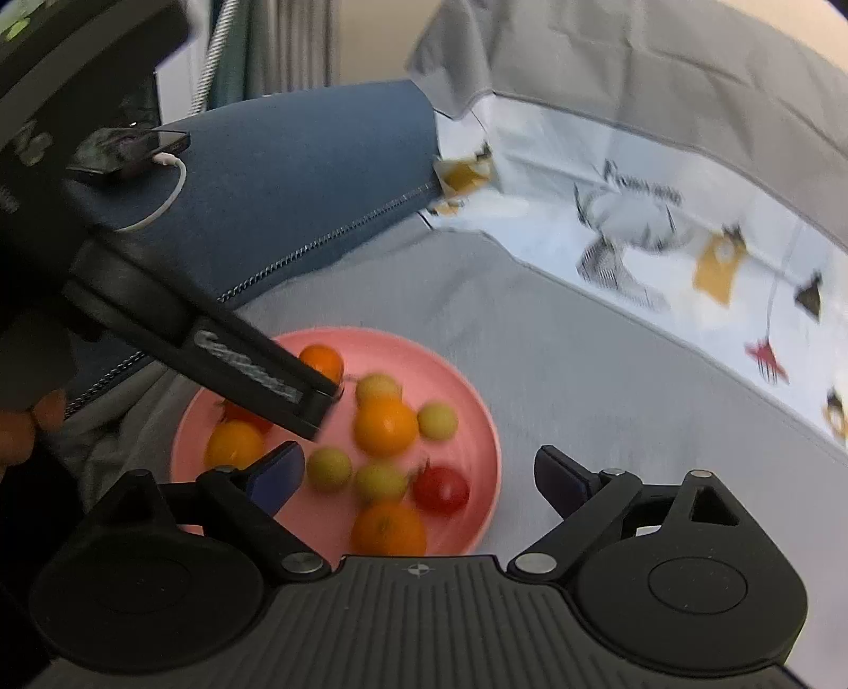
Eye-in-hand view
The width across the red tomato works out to 3.2 cm.
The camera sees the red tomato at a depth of 20.8 cm.
